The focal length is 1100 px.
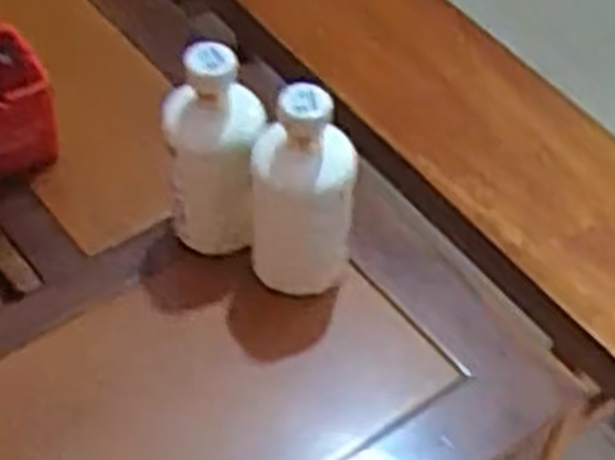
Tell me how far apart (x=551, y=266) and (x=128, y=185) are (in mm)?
583

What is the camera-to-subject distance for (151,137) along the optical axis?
1.468 meters

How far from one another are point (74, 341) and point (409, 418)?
29.0 centimetres

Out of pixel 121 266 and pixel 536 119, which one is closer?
pixel 121 266

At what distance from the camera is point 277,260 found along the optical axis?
3.088 ft

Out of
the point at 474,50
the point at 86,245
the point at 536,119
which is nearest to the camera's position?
the point at 86,245

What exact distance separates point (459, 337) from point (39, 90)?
0.438 meters

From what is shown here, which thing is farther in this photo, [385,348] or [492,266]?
[492,266]

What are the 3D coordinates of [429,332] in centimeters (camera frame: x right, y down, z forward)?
(10.6, 9.0, 95.9)

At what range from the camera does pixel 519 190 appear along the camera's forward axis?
4.963ft

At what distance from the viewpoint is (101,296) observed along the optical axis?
0.961 m

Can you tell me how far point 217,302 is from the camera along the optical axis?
3.128 ft

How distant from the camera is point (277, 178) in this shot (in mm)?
868

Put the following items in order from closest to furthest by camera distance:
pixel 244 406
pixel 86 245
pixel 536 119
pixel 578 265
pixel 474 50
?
pixel 244 406 → pixel 86 245 → pixel 578 265 → pixel 536 119 → pixel 474 50

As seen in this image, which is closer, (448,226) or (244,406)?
(244,406)

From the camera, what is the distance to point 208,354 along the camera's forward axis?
0.928 meters

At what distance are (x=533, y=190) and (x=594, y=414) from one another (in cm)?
32.4

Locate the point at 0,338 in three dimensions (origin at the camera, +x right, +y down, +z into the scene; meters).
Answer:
(-0.262, 0.093, 0.930)

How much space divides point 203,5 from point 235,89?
3.224ft

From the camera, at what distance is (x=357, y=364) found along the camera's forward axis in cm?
91.9

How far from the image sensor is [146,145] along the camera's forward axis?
148.1 cm

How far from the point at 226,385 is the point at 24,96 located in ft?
1.090

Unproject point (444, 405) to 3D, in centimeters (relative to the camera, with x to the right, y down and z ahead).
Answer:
(11.2, 14.3, 89.4)
